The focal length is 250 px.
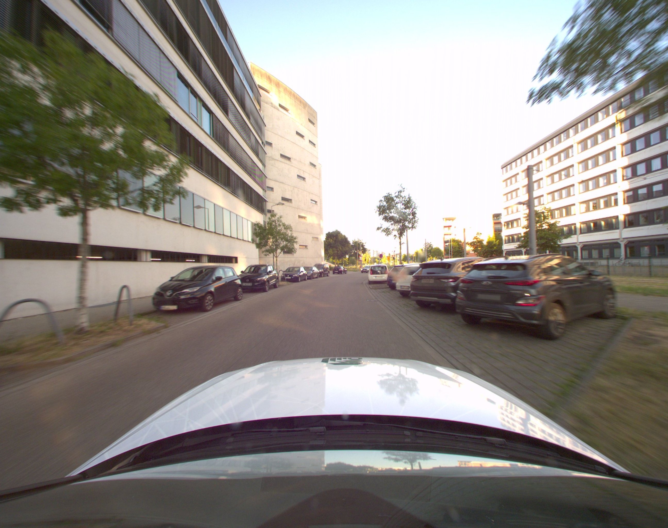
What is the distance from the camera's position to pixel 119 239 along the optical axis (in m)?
10.8

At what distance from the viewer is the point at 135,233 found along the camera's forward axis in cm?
1166

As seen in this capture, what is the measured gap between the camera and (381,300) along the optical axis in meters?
10.9

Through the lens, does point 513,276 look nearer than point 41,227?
Yes

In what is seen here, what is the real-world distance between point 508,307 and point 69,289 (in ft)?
43.5

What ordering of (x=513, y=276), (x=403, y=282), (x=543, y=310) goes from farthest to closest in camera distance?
(x=403, y=282) → (x=513, y=276) → (x=543, y=310)

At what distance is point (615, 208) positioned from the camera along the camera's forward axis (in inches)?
1368

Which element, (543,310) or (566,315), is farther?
(566,315)

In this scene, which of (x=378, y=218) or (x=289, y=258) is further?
(x=289, y=258)

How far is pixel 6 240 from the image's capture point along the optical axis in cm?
736

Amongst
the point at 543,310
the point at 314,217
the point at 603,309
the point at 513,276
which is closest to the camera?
the point at 543,310

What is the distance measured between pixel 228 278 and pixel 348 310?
5.13 metres

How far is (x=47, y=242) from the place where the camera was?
8.33 meters

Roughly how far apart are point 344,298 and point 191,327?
6.84 metres

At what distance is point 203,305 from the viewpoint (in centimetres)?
834

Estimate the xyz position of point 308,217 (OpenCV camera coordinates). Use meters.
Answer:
(-4.96, -7.30, 41.08)

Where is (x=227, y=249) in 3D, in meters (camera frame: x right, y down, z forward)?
(-9.44, -1.05, 21.21)

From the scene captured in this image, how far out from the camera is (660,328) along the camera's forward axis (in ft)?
15.0

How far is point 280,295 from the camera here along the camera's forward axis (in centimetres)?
1335

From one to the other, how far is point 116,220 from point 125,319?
650 centimetres

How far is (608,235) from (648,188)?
6920 mm

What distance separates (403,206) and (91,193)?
1525 cm

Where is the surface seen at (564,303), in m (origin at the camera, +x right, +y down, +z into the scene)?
(4.40, 0.79, 4.87)
